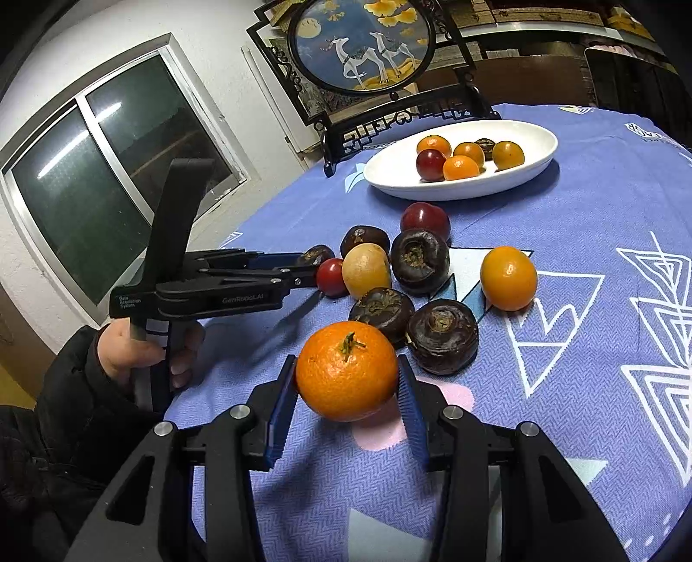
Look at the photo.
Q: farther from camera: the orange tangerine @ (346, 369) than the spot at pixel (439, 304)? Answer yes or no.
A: No.
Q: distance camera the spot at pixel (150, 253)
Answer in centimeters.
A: 13.4 centimeters.
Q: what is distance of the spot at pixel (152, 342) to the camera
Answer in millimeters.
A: 160 millimeters.
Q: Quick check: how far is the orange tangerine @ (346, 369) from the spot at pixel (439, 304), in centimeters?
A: 7.1 centimeters.
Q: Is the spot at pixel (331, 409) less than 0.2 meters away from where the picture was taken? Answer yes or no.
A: Yes.
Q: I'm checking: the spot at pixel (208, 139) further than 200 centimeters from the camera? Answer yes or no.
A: No.
